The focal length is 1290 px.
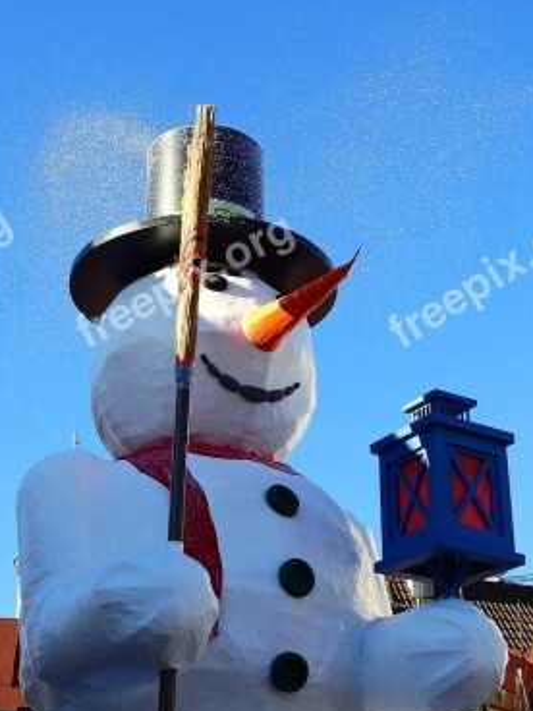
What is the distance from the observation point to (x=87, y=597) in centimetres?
457

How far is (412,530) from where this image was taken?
530 centimetres

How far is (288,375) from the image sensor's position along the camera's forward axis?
19.7ft

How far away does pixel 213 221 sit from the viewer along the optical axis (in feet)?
20.2

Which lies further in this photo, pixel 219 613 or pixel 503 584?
pixel 503 584

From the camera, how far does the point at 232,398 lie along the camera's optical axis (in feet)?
19.1

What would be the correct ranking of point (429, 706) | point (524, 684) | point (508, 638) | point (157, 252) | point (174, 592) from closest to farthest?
point (174, 592) → point (429, 706) → point (157, 252) → point (524, 684) → point (508, 638)

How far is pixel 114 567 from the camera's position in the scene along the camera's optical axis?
4.54m

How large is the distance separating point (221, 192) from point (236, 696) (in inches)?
103

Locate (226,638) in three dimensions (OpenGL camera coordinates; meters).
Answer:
(-0.15, -1.09, -5.00)

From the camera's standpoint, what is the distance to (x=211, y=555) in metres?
5.13

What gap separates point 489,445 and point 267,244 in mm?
1536

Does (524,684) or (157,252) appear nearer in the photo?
(157,252)

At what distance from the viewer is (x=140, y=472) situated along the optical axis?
544 centimetres

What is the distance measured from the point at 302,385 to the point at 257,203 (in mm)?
1068

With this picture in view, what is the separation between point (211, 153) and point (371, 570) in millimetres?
1969

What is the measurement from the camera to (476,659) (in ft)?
17.1

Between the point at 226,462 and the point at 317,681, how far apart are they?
1.02 meters

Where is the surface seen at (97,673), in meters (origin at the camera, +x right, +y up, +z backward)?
(-0.62, -1.16, -4.73)

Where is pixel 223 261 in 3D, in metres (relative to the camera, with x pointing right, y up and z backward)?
(-0.21, 0.45, -6.25)

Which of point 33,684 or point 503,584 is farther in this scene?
point 503,584

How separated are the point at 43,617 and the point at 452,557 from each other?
5.44ft

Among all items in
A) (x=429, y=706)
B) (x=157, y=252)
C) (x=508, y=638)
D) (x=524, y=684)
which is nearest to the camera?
(x=429, y=706)
